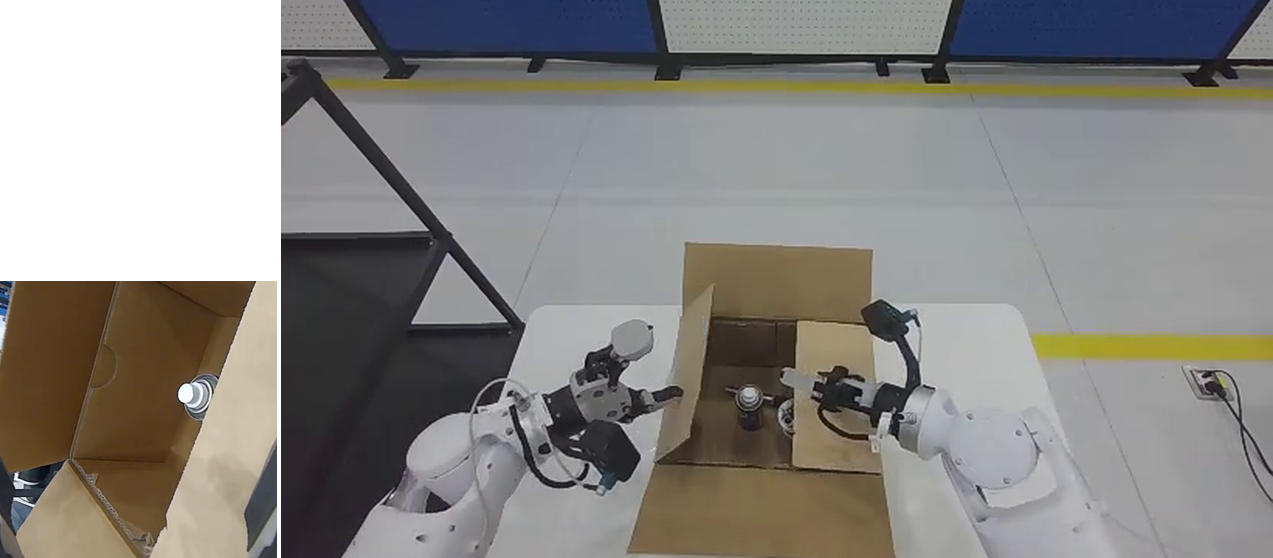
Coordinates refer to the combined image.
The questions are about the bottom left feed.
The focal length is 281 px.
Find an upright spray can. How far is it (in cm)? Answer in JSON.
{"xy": [191, 393], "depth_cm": 23.5}
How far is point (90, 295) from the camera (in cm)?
28.2
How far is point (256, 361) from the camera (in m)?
0.148
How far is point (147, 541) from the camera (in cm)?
22.2
